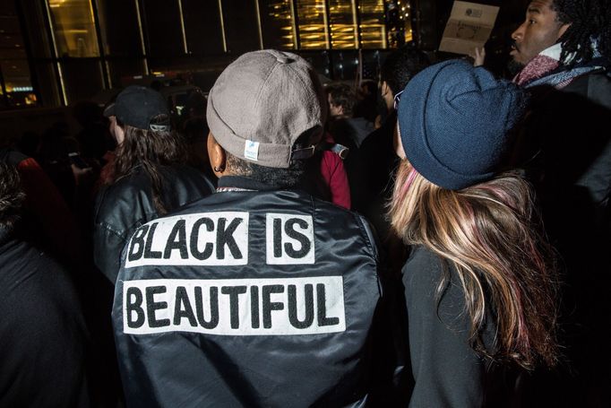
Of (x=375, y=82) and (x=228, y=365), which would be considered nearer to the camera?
(x=228, y=365)

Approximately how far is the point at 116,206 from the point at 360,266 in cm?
158

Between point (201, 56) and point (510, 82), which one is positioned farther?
point (201, 56)

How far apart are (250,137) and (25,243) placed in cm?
108

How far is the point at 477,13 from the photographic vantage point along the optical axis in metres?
3.48

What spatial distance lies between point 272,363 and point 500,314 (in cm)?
68

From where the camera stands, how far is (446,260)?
1174mm

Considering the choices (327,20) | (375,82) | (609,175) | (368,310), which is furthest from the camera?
(327,20)

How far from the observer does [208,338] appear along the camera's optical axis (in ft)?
3.86

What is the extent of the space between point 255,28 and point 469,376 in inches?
566

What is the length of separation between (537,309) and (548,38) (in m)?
1.89

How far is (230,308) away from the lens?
1.17 m

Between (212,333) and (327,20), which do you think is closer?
(212,333)

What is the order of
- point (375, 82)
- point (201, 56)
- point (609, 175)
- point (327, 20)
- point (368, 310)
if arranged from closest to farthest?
point (368, 310)
point (609, 175)
point (375, 82)
point (201, 56)
point (327, 20)

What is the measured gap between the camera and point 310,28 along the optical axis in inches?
588

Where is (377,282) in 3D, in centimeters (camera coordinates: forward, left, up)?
(116, -20, -22)

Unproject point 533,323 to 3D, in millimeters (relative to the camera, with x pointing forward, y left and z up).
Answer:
(1252, -698, -365)

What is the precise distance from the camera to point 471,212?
1.21 m

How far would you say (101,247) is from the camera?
7.22 feet

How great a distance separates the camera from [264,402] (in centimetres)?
117

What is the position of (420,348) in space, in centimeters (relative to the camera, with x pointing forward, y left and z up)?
(117, -33, -41)

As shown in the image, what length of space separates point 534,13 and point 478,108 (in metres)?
1.87

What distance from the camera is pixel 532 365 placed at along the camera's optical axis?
4.25 feet
